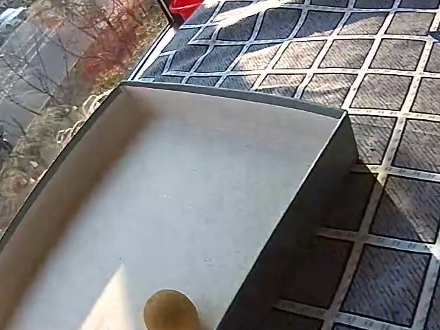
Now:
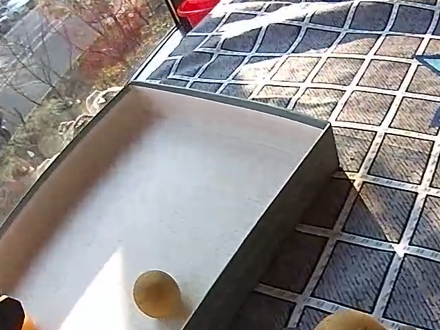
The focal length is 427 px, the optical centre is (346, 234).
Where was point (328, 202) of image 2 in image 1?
[351, 201]
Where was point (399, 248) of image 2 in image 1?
[436, 249]
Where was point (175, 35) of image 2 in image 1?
[169, 32]
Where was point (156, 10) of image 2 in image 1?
[149, 11]
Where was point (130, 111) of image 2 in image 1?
[123, 114]
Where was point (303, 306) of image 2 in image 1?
[332, 323]
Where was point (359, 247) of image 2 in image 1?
[390, 251]
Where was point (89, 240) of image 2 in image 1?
[87, 260]
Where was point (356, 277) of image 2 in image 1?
[390, 286]
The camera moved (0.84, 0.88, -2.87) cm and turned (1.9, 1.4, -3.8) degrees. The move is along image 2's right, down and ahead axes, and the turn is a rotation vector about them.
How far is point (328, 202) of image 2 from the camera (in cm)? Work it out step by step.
Same point in image 1: (351, 201)
Lens distortion: small
Without the rotation = (351, 201) rotated by (-1.9, -1.4, 3.8) degrees = (342, 215)
Parallax in x = 342 - 328 = 14 px
Pixels from centre = 342 - 346 = -4 px
Depth = (focal length * move right - pixels from centre * move ahead) / parallax = (427 * 0.84 - (-4) * (-2.87)) / 14 = (358.68 - 11.48) / 14 = 347.2 / 14 = 24.8 cm
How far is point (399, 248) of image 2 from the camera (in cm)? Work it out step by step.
Same point in image 1: (436, 249)
Lens distortion: small
Without the rotation = (436, 249) rotated by (-1.9, -1.4, 3.8) degrees = (424, 269)
Parallax in x = 424 - 399 = 25 px
Pixels from centre = 424 - 346 = 78 px
Depth = (focal length * move right - pixels from centre * move ahead) / parallax = (427 * 0.84 - 78 * (-2.87)) / 25 = (358.68 - (-223.86)) / 25 = 582.54 / 25 = 23.3 cm
